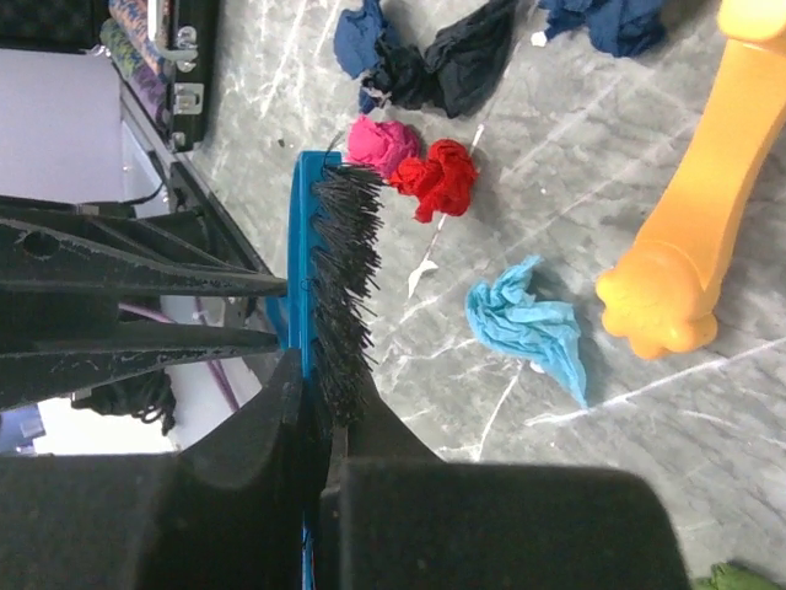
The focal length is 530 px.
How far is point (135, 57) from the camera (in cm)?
50.0
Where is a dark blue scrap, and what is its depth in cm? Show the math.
Location: (628, 31)
Edges: (548, 28), (665, 28)
Apparent span = 665 - 548 = 117 px
True span ≈ 3.9 cm
Depth = focal length × true span / apparent span = 530 × 3.9 / 117 = 17.7 cm
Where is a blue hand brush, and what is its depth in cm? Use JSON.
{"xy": [334, 193], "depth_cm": 10.7}
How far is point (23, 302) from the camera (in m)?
0.172
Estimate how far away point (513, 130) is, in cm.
23.2
